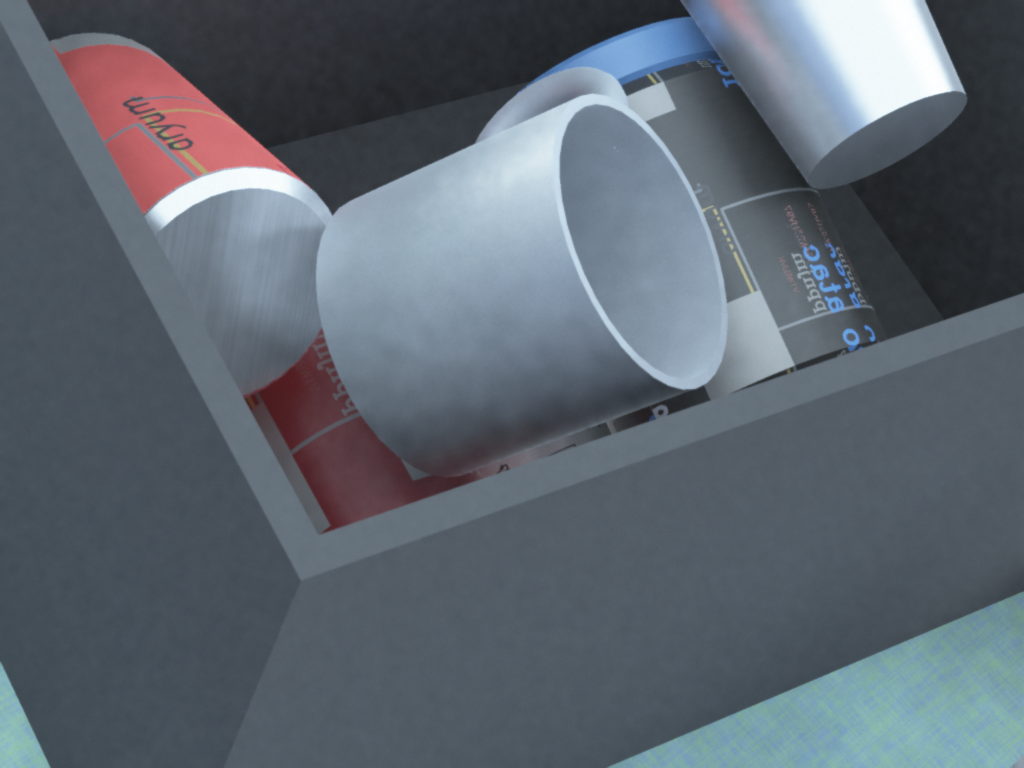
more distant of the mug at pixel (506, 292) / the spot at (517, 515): mug at pixel (506, 292)
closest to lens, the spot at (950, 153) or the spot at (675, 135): spot at (675, 135)
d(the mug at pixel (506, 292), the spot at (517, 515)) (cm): 11
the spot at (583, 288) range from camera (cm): 61
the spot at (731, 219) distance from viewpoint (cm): 70
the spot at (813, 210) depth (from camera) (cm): 72
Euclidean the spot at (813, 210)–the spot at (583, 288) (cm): 13
